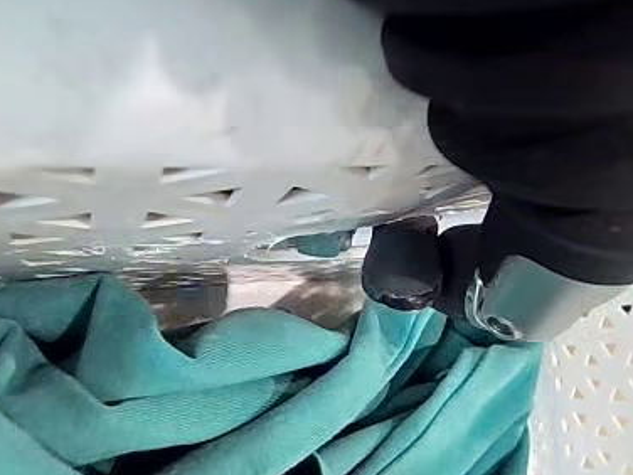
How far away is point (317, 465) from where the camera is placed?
137mm

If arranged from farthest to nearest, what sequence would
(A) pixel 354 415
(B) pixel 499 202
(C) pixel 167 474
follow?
(A) pixel 354 415 > (C) pixel 167 474 > (B) pixel 499 202

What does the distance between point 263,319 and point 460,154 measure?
0.082 meters

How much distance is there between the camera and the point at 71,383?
0.116 m

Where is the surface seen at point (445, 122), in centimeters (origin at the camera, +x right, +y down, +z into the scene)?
(1.8, -1.6, 6.9)

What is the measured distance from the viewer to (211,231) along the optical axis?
0.347 ft

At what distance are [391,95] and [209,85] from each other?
0.024 meters

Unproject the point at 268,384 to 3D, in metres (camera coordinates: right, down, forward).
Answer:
(-0.013, 0.039, 0.138)

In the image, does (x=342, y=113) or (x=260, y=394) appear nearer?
(x=342, y=113)

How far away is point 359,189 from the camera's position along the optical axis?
91mm

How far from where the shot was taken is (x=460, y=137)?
6.8 cm

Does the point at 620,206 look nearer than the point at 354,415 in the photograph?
Yes

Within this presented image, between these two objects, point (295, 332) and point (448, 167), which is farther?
point (295, 332)

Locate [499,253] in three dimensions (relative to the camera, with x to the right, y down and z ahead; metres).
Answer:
(0.034, 0.003, 0.094)

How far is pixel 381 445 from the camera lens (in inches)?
6.23

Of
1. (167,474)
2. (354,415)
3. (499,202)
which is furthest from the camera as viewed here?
(354,415)

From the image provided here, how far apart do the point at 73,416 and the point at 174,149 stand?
0.079 metres

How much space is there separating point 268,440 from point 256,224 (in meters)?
0.057

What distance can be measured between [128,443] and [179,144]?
83 mm

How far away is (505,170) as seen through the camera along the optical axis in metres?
0.066

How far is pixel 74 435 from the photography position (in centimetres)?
11.4

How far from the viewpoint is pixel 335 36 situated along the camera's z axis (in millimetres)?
61

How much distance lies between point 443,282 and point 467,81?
70mm
